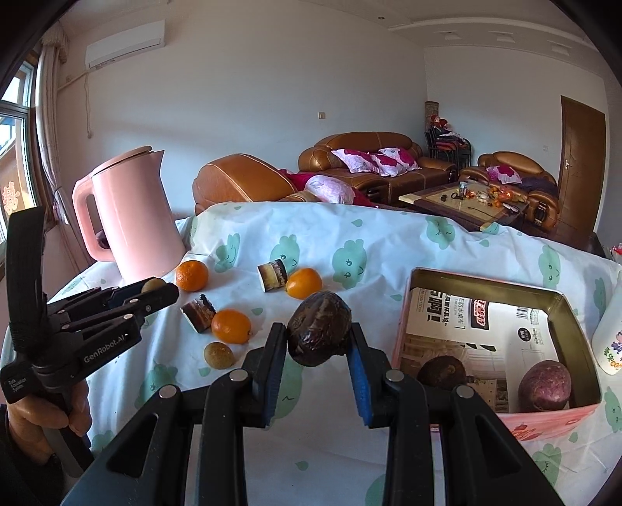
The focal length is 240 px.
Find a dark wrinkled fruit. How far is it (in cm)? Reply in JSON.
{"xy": [318, 327], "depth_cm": 9.9}
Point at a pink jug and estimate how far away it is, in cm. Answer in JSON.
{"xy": [126, 187], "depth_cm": 26.0}
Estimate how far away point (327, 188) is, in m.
1.304
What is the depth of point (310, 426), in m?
0.146
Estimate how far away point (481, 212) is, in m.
1.283
